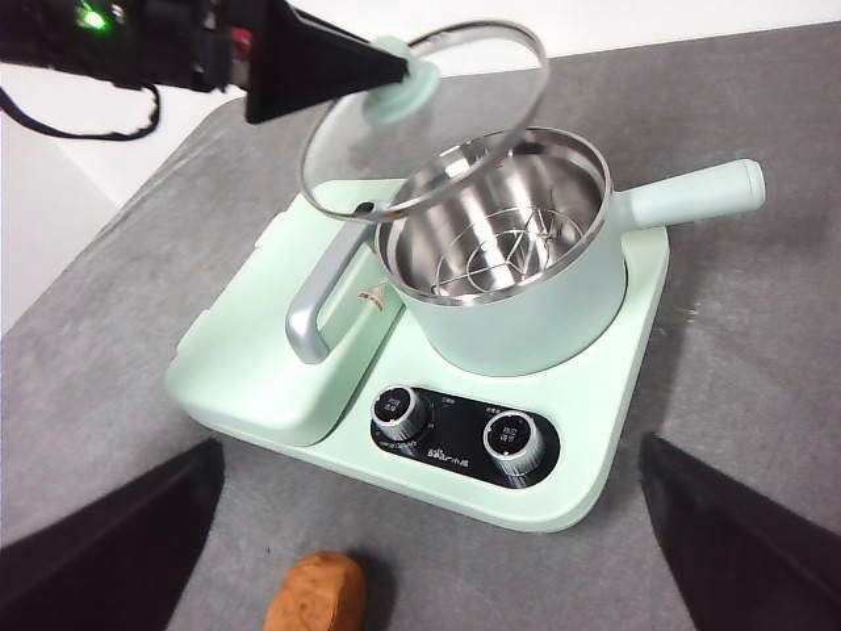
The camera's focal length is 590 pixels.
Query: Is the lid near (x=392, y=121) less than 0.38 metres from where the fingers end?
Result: yes
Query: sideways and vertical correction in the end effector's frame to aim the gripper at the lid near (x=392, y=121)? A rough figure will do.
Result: 2 centimetres left, then 5 centimetres up
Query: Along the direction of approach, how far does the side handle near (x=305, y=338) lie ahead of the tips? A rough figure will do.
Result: about 27 centimetres
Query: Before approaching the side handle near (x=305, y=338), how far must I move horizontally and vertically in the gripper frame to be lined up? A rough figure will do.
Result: 9 centimetres left, then 9 centimetres down
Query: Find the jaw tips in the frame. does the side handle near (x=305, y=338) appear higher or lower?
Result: higher
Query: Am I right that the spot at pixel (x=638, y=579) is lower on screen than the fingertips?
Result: yes
